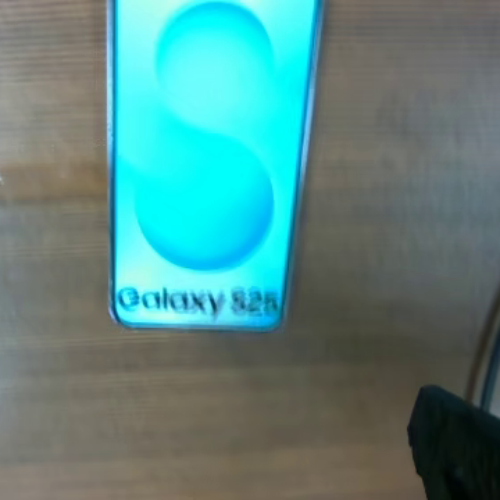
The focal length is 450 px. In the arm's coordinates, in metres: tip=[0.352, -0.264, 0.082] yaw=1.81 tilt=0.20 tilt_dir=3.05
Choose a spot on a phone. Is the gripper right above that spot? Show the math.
Phone: pixel (210, 60)
Going straight down, the gripper lands at: (180, 282)
Gap right in the image ≈ 0.010 m
Gap up in the image ≈ 0.081 m
Image right, in the arm's axes = (cos(yaw), sin(yaw)) = (cos(1.81), sin(1.81)) = (-0.237, 0.972)
Image up, in the arm's axes = (-sin(yaw), cos(yaw)) = (-0.972, -0.237)
Move = gap right × image right + gap up × image up = 0.010 × (-0.237, 0.972) + 0.081 × (-0.972, -0.237) = (-0.081, -0.009) m
New position = tip + move = (0.352, -0.264) + (-0.081, -0.009) = (0.271, -0.273) m
Length of the move = √((-0.081)² + (-0.009)²) = 0.081 m
Lined up (within 0.02 m)? 0.081 ≥ 0.02, so no
